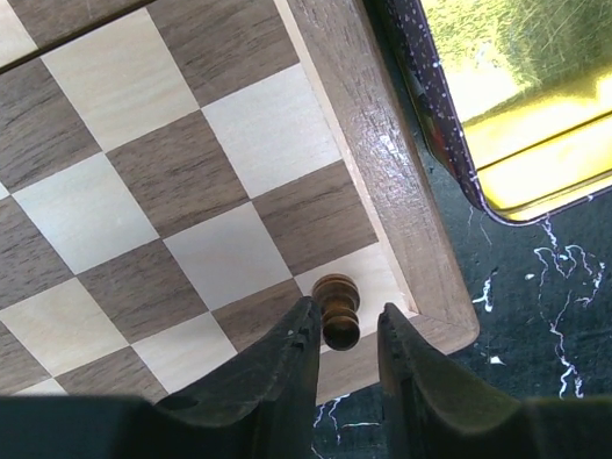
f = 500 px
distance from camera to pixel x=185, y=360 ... 0.18 m.
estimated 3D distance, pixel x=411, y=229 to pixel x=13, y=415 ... 0.14 m.
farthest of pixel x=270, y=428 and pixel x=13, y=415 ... Pixel x=270, y=428.
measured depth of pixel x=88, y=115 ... 0.14 m.
